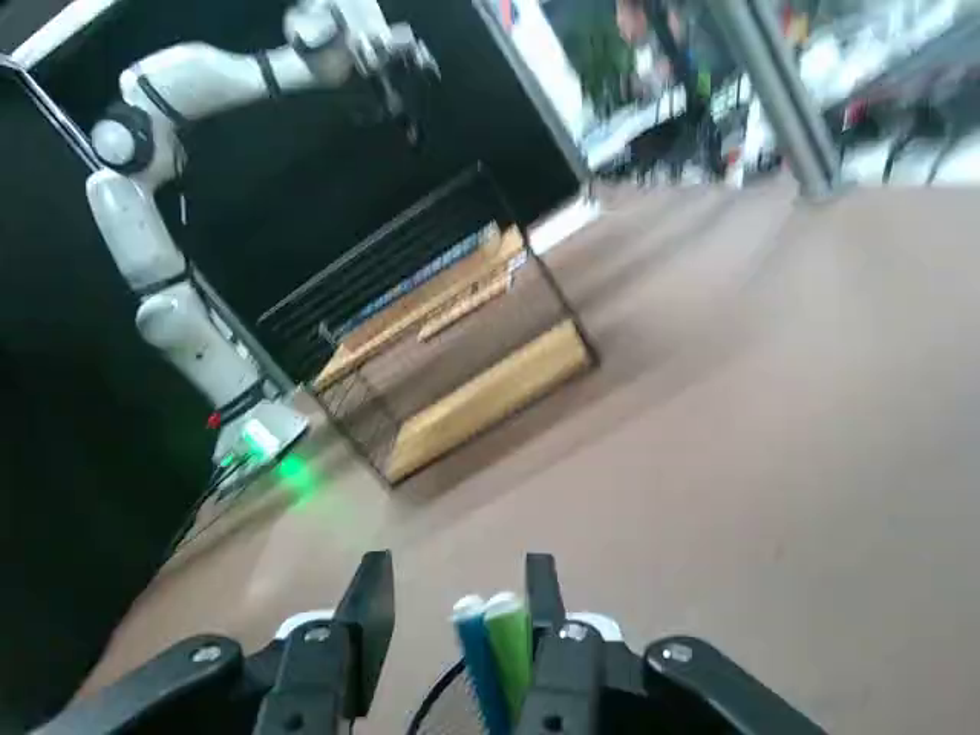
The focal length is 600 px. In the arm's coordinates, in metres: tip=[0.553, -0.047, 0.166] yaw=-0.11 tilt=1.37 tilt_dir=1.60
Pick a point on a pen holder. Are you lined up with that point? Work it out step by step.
Pen holder: pixel (447, 711)
Where the gripper would land if lowered vertically: below the image
Gap right in the image ≈ -0.139 m
Gap up in the image ≈ 0.137 m
Image right, in the arm's axes = (cos(yaw), sin(yaw)) = (cos(-0.11), sin(-0.11)) = (0.994, -0.110)
Image up, in the arm's axes = (-sin(yaw), cos(yaw)) = (0.110, 0.994)
Move = gap right × image right + gap up × image up = -0.139 × (0.994, -0.110) + 0.137 × (0.110, 0.994) = (-0.123, 0.151) m
Target = tip + move = (0.553, -0.047) + (-0.123, 0.151) = (0.430, 0.104) m
Length of the move = √((-0.123)² + 0.151²) = 0.195 m
Lined up (within 0.02 m)? 0.195 ≥ 0.02, so no
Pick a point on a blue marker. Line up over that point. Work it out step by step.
Blue marker: pixel (467, 611)
Where the gripper would land if lowered vertically: below the image
Gap right in the image ≈ -0.039 m
Gap up in the image ≈ 0.058 m
Image right, in the arm's axes = (cos(yaw), sin(yaw)) = (cos(-0.11), sin(-0.11)) = (0.994, -0.110)
Image up, in the arm's axes = (-sin(yaw), cos(yaw)) = (0.110, 0.994)
Move = gap right × image right + gap up × image up = -0.039 × (0.994, -0.110) + 0.058 × (0.110, 0.994) = (-0.032, 0.062) m
Target = tip + move = (0.553, -0.047) + (-0.032, 0.062) = (0.521, 0.015) m
Length of the move = √((-0.032)² + 0.062²) = 0.070 m
Already lined up (within 0.02 m)? 0.070 ≥ 0.02, so no
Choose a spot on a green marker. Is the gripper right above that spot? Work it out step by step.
Green marker: pixel (506, 613)
Where the gripper would land if lowered vertically: below the image
Gap right in the image ≈ -0.023 m
Gap up in the image ≈ 0.051 m
Image right, in the arm's axes = (cos(yaw), sin(yaw)) = (cos(-0.11), sin(-0.11)) = (0.994, -0.110)
Image up, in the arm's axes = (-sin(yaw), cos(yaw)) = (0.110, 0.994)
Move = gap right × image right + gap up × image up = -0.023 × (0.994, -0.110) + 0.051 × (0.110, 0.994) = (-0.017, 0.053) m
Target = tip + move = (0.553, -0.047) + (-0.017, 0.053) = (0.536, 0.006) m
Length of the move = √((-0.017)² + 0.053²) = 0.056 m
Lined up (within 0.02 m)? 0.056 ≥ 0.02, so no
